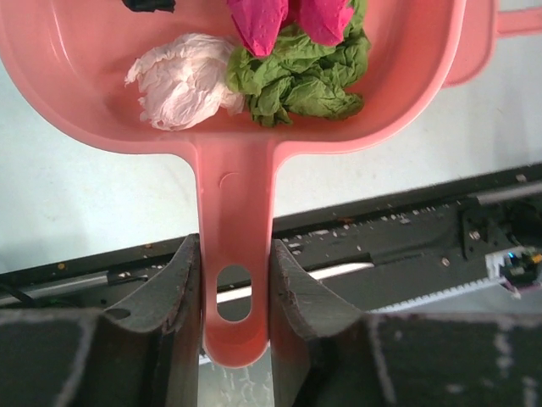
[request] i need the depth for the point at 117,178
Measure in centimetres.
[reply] 37.8 centimetres.
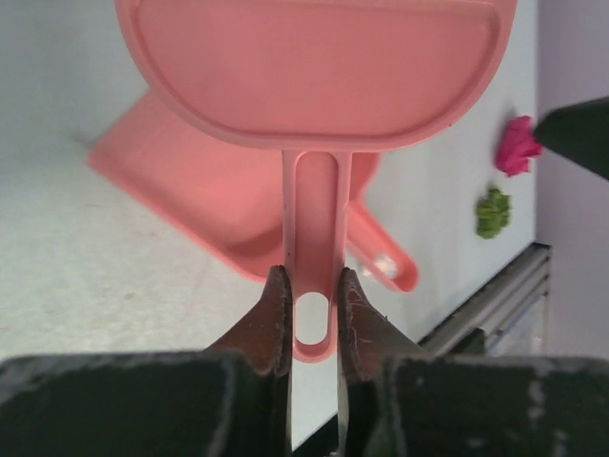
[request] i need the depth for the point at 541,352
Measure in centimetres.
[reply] 62.8 centimetres.
